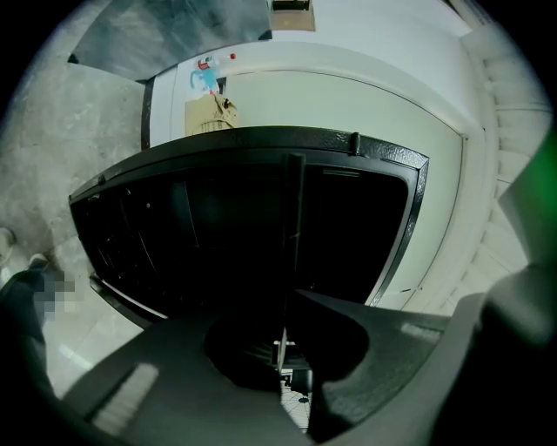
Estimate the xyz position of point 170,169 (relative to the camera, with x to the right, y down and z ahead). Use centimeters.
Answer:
(-11.9, -5.8, 11.3)

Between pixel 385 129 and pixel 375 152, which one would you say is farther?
pixel 385 129

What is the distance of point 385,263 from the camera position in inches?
5.54

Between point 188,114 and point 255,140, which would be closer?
point 255,140

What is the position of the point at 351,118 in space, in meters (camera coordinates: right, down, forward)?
(0.395, -0.579, 0.555)

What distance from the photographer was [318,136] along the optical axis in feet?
0.333

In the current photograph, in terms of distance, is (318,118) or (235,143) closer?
(235,143)

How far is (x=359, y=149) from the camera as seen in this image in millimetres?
99

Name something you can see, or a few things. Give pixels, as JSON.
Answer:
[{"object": "shelf", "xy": [296, 219]}]

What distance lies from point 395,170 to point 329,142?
75 millimetres

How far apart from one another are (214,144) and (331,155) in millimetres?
118

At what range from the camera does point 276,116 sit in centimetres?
57.3

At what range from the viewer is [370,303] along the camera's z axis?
171 millimetres

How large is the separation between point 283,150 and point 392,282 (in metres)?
1.479

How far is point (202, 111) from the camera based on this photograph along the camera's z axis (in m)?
0.451

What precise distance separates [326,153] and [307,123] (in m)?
0.661

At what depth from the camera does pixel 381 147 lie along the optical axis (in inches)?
3.77

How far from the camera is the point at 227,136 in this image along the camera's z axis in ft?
0.368
